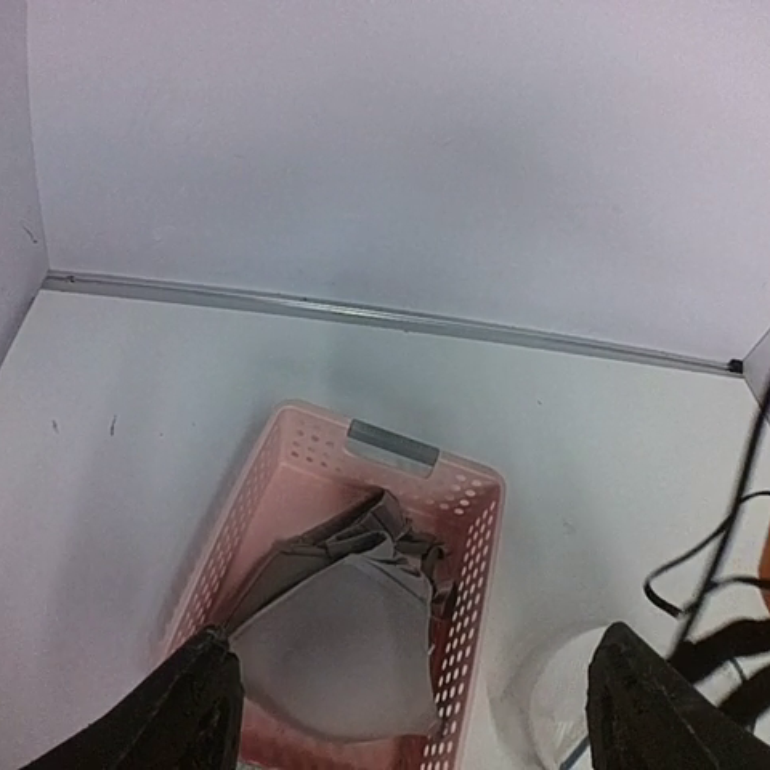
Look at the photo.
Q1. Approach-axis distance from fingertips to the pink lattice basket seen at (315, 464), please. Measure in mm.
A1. About 355 millimeters.

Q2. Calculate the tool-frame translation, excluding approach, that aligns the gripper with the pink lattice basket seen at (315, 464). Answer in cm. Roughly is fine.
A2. Go 10 centimeters to the left and 20 centimeters down.

